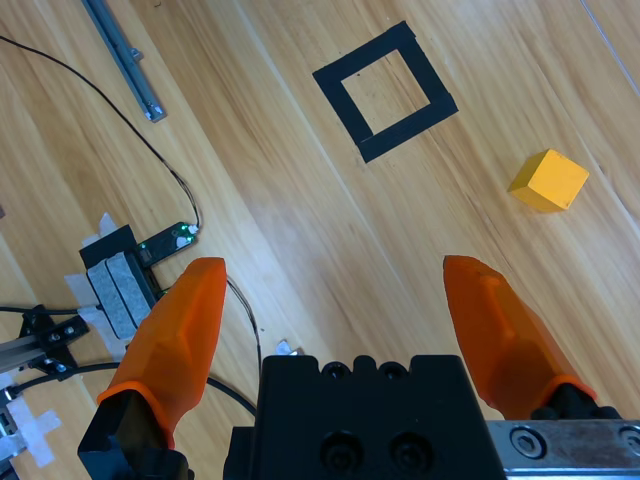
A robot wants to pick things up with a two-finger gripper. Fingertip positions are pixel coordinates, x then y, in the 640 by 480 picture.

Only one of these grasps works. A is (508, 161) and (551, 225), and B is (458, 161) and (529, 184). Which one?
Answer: A

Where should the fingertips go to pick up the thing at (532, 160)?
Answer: [[525, 228], [552, 142]]

